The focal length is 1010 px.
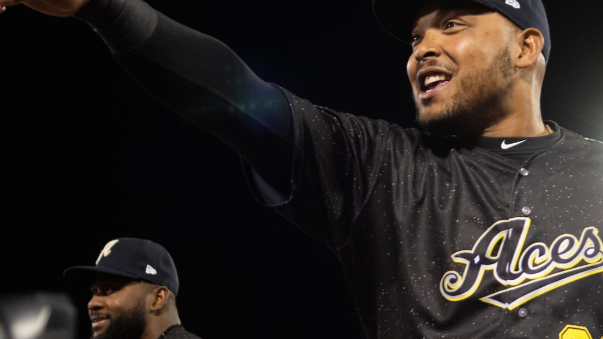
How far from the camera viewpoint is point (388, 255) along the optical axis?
252 centimetres

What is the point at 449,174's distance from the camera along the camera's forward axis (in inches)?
104

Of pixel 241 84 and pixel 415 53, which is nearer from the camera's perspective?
pixel 241 84

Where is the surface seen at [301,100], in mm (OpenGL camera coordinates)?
(2, 166, -2486)

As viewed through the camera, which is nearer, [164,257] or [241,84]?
[241,84]

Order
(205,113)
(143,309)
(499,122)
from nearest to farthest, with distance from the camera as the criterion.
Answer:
(205,113) < (499,122) < (143,309)

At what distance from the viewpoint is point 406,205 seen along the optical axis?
2.55 meters

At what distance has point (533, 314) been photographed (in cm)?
235

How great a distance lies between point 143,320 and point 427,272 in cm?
288

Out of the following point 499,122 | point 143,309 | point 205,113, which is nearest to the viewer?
point 205,113

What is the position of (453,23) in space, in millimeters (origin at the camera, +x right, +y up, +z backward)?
(418, 404, -2768)

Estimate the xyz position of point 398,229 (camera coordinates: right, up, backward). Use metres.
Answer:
(0.24, -0.15, -2.52)

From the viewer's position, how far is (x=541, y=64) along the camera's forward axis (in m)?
2.92

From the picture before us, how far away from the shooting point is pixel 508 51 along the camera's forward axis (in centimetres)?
276

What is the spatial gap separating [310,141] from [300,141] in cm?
4

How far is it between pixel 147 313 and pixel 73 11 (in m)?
3.30

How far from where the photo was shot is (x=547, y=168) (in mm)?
2627

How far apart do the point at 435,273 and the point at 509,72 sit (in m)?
0.65

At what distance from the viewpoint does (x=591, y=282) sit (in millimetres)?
2398

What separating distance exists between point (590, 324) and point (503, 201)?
0.39 meters

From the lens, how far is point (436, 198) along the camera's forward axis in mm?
2569

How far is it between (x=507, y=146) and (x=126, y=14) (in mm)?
1113

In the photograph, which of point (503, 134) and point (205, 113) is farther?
point (503, 134)
